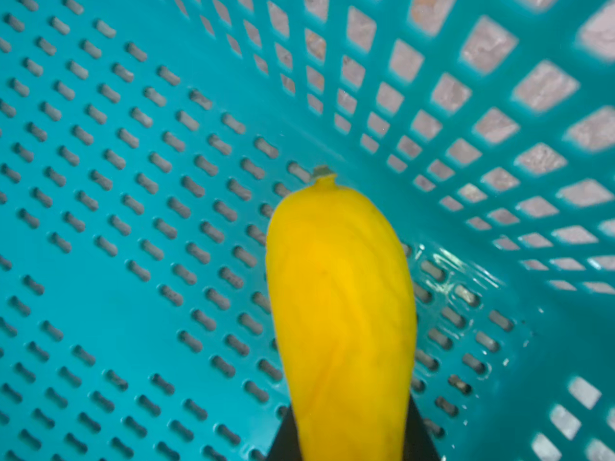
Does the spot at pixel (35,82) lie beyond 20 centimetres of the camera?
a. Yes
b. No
b
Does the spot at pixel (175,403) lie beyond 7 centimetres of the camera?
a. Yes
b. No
a
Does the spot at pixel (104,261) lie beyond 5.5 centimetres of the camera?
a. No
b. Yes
b
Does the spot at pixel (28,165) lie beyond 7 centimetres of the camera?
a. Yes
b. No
a
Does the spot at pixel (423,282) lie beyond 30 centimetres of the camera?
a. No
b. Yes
a
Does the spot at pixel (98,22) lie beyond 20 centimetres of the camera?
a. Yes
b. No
b
